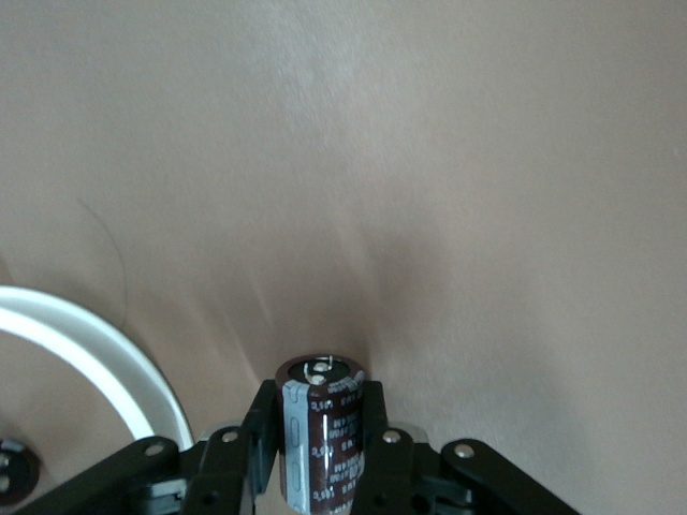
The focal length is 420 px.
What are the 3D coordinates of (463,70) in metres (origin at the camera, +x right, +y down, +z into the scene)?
(0.043, -0.071, 0.152)

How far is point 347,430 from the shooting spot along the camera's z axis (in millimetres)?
134

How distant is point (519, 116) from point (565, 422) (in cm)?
12.2

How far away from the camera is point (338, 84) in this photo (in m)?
0.155

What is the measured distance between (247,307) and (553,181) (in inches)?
5.03

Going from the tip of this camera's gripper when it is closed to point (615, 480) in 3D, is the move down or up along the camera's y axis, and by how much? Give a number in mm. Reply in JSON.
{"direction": "down", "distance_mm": 27}

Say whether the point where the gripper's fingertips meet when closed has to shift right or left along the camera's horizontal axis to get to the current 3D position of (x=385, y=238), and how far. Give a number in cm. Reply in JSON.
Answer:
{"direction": "right", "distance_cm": 2.5}

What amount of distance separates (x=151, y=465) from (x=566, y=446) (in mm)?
155

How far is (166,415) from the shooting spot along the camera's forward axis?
0.164 metres

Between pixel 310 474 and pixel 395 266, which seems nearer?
pixel 310 474

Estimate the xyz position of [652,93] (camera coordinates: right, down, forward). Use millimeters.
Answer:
(111, -61, 150)

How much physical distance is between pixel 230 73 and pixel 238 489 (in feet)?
0.458

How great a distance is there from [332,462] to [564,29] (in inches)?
6.71

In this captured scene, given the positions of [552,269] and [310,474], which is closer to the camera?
[310,474]

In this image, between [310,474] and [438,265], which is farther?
[438,265]

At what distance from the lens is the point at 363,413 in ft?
0.450

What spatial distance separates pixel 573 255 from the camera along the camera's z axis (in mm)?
159

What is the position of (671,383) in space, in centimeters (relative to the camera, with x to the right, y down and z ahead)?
(12.8, 4.8, 16.3)

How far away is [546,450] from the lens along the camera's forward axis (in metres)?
0.169

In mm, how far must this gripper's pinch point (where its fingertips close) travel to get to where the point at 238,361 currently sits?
41

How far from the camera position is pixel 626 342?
0.532 feet

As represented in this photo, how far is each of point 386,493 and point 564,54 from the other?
0.511 feet

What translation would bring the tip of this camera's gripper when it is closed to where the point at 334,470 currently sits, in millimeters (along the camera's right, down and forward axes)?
(6, 5, -31)

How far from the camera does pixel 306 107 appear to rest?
15.7 cm

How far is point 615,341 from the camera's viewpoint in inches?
6.39
